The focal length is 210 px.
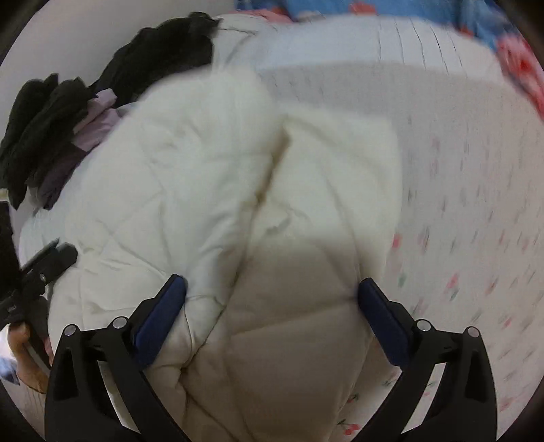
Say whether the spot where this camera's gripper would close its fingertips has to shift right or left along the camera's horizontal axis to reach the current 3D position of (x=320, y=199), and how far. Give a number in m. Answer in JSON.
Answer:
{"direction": "right", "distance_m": 0.030}

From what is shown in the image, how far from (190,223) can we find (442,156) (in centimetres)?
25.3

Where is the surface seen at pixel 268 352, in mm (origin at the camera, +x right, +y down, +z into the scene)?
(-1, 65, 89)

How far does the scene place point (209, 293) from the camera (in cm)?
10.1

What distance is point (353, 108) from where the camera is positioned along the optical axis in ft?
0.855

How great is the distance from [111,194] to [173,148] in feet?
0.200

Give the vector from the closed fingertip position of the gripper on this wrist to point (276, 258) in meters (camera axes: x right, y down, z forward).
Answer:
(0.002, -0.016, -0.016)

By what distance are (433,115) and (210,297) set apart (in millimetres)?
340

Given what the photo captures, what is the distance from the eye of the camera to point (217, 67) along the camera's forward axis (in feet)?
1.600

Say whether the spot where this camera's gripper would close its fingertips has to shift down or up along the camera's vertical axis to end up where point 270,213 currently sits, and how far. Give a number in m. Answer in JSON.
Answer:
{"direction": "up", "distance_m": 0.041}

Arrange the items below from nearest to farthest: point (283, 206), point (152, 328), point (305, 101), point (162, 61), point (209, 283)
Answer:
point (152, 328)
point (209, 283)
point (283, 206)
point (305, 101)
point (162, 61)

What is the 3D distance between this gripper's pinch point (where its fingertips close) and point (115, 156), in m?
0.158

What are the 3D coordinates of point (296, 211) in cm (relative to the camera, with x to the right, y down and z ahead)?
(1.6, -0.6, 12.4)

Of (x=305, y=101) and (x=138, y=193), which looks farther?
(x=305, y=101)

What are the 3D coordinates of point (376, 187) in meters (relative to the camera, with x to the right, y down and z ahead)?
(0.075, -0.024, 0.132)

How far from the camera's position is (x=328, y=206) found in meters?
0.125

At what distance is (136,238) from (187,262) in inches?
1.69

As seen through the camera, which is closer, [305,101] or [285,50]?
[305,101]

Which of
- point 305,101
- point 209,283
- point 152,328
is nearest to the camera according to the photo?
point 152,328

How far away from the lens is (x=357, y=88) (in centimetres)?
28.7

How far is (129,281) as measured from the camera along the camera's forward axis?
0.104 metres

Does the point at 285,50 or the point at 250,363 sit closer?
the point at 250,363

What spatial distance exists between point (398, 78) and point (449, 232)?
0.337 meters

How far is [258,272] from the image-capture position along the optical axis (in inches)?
4.38

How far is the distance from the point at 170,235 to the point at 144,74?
0.583 meters

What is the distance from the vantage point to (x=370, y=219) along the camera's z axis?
0.123 m

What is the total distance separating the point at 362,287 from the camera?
0.328ft
